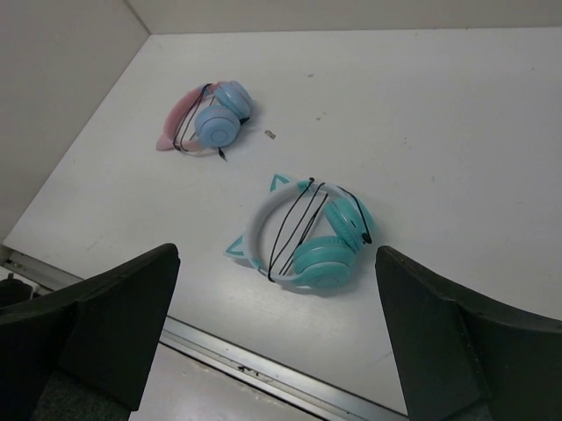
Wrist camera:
The spot at (402, 311) and the spot at (546, 98) differ in depth, and the closer of them is the spot at (402, 311).
Between the spot at (104, 338) and the spot at (248, 373), the distance is 0.451 meters.
The spot at (104, 338) lies at roughly 0.091 meters from the camera.
Comparing how far the spot at (207, 392) and the spot at (244, 189) are from the camera, the farther is the spot at (244, 189).
